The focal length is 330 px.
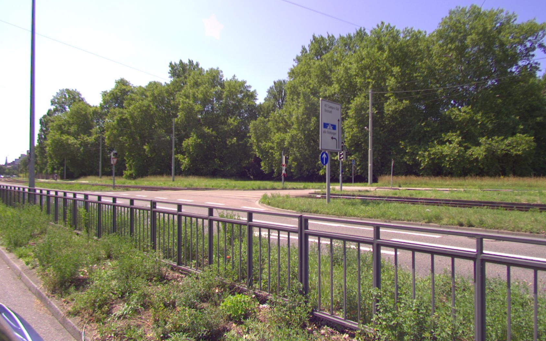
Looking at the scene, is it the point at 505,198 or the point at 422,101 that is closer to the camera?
the point at 505,198

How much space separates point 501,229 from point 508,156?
35.3 m

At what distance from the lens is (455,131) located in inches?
1538

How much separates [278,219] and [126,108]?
7164 centimetres

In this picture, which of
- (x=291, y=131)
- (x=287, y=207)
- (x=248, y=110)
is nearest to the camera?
(x=287, y=207)

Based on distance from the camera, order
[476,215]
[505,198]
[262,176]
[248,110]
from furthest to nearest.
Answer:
1. [248,110]
2. [262,176]
3. [505,198]
4. [476,215]

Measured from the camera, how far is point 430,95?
139ft

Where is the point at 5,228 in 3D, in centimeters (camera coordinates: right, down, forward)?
(-566, 119, 703)

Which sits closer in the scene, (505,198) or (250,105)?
(505,198)

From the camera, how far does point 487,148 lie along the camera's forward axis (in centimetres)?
3589

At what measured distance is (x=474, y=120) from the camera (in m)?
40.3

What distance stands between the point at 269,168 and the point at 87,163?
5218 cm

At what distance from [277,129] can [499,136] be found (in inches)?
1208

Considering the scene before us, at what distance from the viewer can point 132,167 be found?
233 feet

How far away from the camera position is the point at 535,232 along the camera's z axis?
8.18m

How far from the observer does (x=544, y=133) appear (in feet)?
126

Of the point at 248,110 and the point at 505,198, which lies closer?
the point at 505,198

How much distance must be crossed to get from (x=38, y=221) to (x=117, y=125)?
65611 mm

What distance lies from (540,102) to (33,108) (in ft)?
165

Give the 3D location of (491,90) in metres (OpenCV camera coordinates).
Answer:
(27.63, -9.88, 40.42)

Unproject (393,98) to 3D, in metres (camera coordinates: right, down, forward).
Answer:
(14.89, -8.74, 39.91)

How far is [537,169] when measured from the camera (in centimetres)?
3734

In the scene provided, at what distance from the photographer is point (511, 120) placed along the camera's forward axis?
37533mm
